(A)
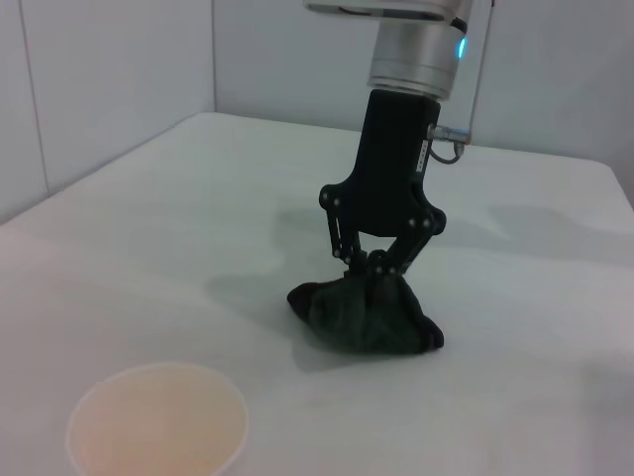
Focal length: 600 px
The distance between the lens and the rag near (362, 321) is 0.419 m.
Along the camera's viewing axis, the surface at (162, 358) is 0.410 m out.
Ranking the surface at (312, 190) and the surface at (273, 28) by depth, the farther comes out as the surface at (273, 28).
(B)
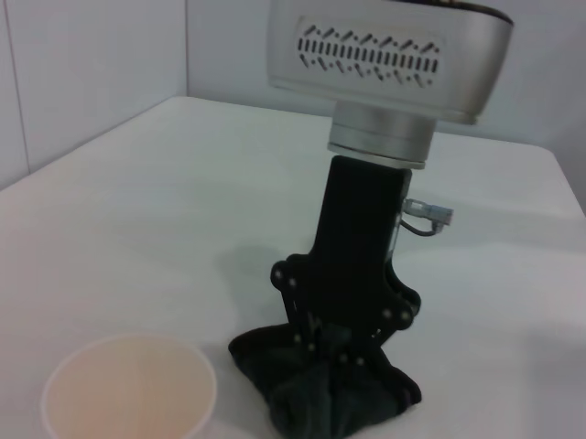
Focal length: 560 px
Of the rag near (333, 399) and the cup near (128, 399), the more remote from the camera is the rag.
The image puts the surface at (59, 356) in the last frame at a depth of 0.372 m.
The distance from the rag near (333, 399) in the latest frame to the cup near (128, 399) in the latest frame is 0.117 m.
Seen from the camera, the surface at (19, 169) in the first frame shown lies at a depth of 0.579 m.
